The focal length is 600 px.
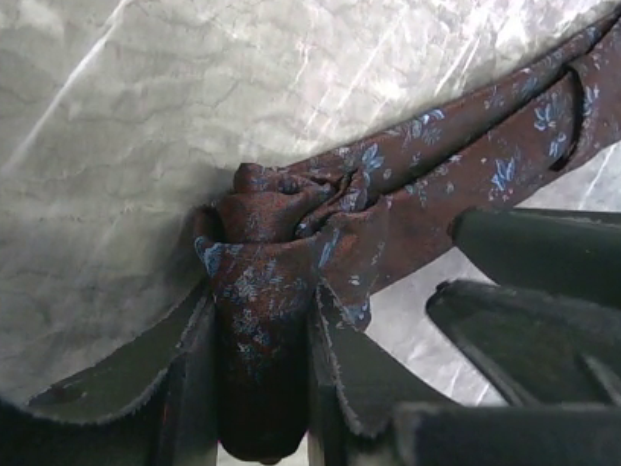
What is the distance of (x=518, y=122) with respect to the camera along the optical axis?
0.231 meters

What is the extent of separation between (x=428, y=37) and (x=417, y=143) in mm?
35

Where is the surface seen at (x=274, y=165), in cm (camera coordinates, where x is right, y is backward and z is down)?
(-1.0, -16.2, -1.9)

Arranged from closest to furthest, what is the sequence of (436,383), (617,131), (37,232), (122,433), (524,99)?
(122,433)
(37,232)
(524,99)
(436,383)
(617,131)

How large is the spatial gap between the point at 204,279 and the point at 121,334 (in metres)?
0.025

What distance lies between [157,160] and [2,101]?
0.119 feet

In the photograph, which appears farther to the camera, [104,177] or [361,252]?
[361,252]

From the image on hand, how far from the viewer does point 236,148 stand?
151 mm

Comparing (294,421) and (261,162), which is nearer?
(294,421)

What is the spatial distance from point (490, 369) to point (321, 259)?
0.160ft

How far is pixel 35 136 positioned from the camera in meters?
0.115

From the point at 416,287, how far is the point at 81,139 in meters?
0.147

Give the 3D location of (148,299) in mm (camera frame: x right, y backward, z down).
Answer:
(-40, -145, 16)

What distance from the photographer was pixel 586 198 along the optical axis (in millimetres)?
334

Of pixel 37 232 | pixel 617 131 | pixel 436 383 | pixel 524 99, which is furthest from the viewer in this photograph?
pixel 617 131

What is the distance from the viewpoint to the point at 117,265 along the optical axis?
0.448 feet

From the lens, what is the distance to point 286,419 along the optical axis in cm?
13.3

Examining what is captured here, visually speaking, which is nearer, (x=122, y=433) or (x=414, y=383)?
(x=122, y=433)

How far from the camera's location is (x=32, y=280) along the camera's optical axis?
123mm

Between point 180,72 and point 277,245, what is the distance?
0.046 m

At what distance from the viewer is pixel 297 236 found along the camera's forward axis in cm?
13.8

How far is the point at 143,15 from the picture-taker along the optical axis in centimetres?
12.4

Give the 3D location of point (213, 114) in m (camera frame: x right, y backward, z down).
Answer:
(-0.024, -0.143, -0.029)
